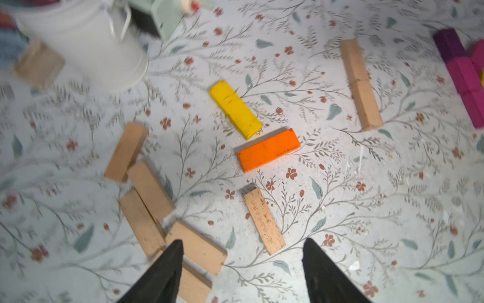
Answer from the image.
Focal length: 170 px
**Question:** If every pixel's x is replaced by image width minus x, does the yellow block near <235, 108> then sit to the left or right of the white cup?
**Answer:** left

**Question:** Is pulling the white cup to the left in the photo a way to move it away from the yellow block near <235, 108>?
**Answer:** yes

